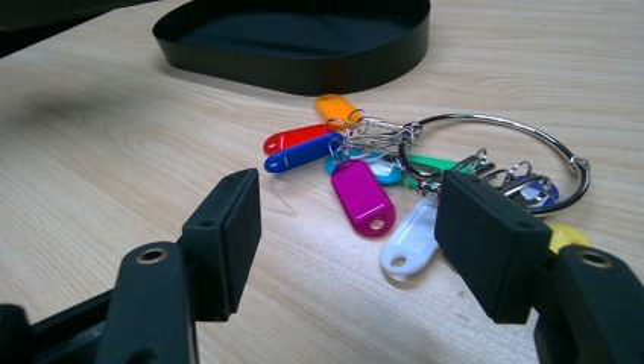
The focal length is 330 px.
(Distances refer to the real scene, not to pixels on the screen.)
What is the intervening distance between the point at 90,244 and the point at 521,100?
0.869 feet

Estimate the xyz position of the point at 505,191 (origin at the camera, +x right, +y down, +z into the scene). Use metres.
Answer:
(0.077, 0.004, 0.137)

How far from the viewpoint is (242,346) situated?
0.414ft

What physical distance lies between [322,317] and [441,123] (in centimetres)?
13.5

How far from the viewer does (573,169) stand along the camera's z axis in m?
0.156

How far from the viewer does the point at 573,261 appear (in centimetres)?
6.1

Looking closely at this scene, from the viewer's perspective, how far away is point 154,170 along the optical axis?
216mm

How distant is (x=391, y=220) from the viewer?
0.151 m

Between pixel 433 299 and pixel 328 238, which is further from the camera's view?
pixel 328 238

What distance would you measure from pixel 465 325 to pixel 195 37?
40.2 cm

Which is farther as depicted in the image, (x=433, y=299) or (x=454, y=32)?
(x=454, y=32)

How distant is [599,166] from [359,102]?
0.139 m

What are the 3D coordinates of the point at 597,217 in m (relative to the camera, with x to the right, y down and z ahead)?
(0.118, 0.015, 0.139)

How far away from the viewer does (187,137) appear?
23.8cm

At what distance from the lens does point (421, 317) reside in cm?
12.3

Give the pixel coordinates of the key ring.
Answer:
[426,163]

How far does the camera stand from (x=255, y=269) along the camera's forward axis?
150 mm

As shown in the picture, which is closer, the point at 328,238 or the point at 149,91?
the point at 328,238
